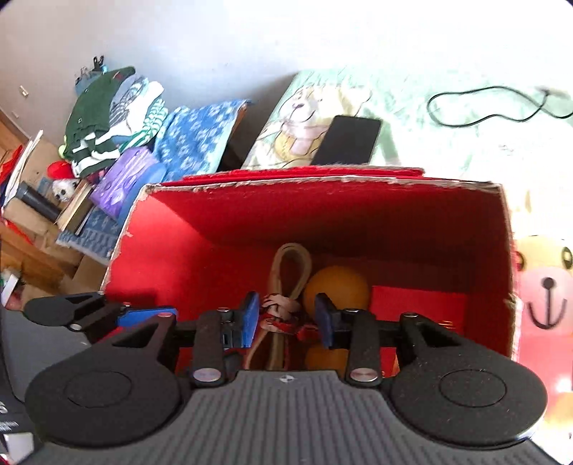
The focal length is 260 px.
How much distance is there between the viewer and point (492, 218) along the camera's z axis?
5.13 inches

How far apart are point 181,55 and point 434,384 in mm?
735

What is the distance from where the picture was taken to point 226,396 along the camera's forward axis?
49mm

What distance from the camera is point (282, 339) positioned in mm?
213

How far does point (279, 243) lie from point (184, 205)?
0.345 feet

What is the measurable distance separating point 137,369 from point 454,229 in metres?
0.20

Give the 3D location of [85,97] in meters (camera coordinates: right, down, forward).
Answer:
(-0.483, -0.321, 0.434)

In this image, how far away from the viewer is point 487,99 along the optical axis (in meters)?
0.30

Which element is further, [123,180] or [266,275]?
[123,180]

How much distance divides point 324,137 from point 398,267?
206 millimetres

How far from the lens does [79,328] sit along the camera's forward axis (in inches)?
4.80

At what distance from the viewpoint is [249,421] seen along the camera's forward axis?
0.04m

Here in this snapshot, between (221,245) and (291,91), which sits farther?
(291,91)

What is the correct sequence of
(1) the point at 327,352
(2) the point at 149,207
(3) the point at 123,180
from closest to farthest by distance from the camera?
1. (1) the point at 327,352
2. (2) the point at 149,207
3. (3) the point at 123,180

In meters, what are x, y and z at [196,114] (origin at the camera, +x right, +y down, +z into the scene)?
(-0.217, -0.279, 0.564)

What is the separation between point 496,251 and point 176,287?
29.7cm

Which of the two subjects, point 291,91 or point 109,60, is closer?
point 291,91

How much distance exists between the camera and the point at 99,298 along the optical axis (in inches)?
6.51

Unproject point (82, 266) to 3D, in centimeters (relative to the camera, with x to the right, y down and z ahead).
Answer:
(-94.0, 16.0, 94.9)

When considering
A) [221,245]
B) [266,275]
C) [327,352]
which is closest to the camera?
[327,352]

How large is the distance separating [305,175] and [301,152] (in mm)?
208

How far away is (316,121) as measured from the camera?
39.1cm

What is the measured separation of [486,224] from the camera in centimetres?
14.1
